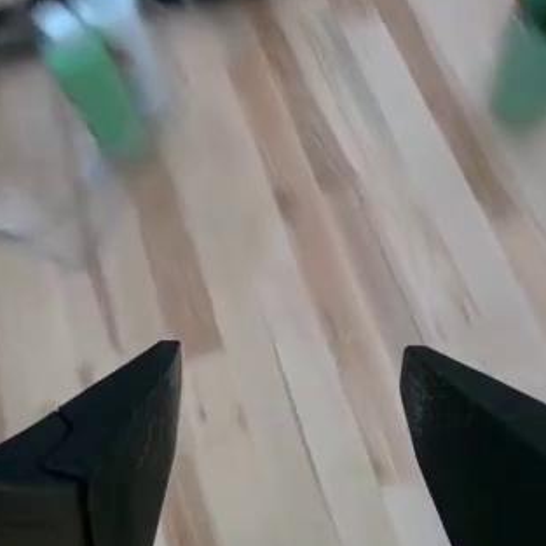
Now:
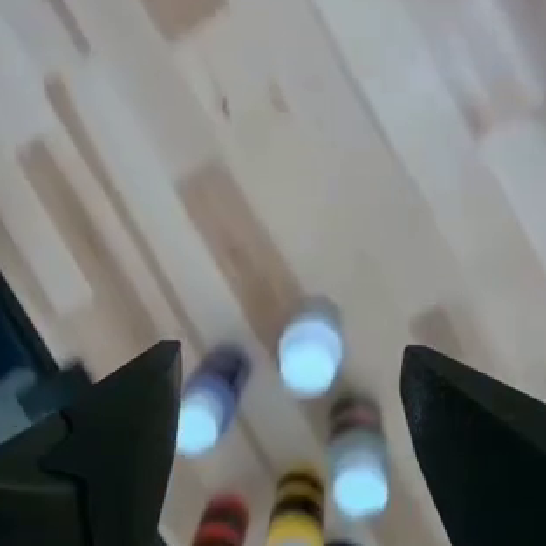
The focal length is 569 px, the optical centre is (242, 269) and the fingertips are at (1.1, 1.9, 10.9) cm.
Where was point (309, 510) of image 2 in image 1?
out of view
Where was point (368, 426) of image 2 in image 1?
out of view
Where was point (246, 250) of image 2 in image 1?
[191, 533]
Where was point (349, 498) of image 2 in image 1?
out of view
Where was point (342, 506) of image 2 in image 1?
out of view
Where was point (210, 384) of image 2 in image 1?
out of view
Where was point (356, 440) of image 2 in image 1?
out of view
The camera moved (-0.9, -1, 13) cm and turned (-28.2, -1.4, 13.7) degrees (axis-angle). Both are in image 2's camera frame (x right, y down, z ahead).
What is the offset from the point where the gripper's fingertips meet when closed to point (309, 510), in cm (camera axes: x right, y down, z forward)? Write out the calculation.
In image 1: out of view, so can't triangulate
Depth by eye ≈ 34.0 cm
Right of the camera = (x - centre x) × depth / focal length = (309 - 242) × 34.0 / 569 = 4.0 cm
Down from the camera = (y - centre y) × depth / focal length = (510 - 269) × 34.0 / 569 = 14.4 cm
Offset = (right, down, depth) - fingertips = (4.0, 14.4, 34.0) - (1.1, 1.9, 10.9) = (2.9, 12.5, 23.1) cm
Between the fingers? no
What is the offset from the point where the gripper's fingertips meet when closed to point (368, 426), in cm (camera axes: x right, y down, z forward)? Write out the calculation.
In image 1: out of view, so can't triangulate
Depth by eye ≈ 32.7 cm
Right of the camera = (x - centre x) × depth / focal length = (368 - 242) × 32.7 / 569 = 7.2 cm
Down from the camera = (y - centre y) × depth / focal length = (426 - 269) × 32.7 / 569 = 9.0 cm
Offset = (right, down, depth) - fingertips = (7.2, 9.0, 32.7) - (1.1, 1.9, 10.9) = (6.1, 7.1, 21.8) cm
Between the fingers? no
